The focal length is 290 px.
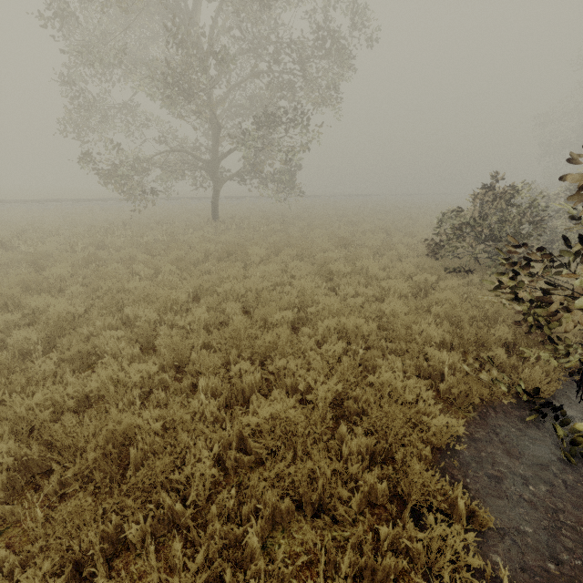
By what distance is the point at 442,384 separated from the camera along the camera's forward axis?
4254 mm

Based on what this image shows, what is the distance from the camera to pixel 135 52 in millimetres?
15102

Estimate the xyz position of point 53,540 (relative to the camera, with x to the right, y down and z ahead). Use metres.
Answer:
(-1.86, 1.94, 2.28)

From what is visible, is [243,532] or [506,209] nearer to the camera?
[243,532]

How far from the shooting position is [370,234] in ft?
45.7

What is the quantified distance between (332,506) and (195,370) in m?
2.63

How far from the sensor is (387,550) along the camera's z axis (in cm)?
252

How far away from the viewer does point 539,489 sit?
312cm

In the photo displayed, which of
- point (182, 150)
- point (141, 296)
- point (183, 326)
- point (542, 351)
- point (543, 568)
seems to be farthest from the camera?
point (182, 150)

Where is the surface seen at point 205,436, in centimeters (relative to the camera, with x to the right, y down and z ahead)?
(-96, 162, 326)

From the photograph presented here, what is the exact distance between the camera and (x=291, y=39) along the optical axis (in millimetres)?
12680

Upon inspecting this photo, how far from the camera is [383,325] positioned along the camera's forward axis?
19.7 ft

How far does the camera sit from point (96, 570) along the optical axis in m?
2.12

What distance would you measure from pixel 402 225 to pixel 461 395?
15526mm

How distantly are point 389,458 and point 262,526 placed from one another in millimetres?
1601

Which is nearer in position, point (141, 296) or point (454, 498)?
point (454, 498)

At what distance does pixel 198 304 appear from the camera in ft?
22.8

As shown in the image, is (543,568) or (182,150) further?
(182,150)

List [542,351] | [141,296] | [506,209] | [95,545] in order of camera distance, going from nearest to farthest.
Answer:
[95,545]
[542,351]
[141,296]
[506,209]

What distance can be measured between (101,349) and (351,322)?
423cm

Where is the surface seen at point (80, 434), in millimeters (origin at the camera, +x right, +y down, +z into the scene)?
(-2201, 1488, 3043)

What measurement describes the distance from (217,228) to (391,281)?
10724mm
